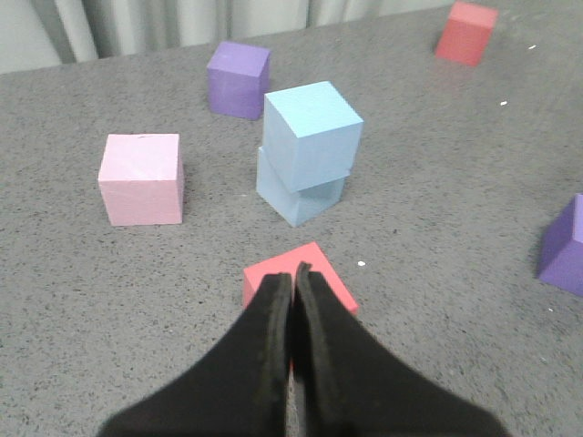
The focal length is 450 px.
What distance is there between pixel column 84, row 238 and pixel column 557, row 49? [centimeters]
73.4 centimeters

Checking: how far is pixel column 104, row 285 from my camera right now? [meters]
0.368 meters

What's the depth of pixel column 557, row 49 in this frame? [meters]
0.713 meters

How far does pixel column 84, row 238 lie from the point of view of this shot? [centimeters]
39.7 centimeters

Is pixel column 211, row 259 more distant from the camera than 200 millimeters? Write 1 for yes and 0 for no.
1

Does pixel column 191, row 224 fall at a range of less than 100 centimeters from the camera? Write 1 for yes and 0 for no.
1

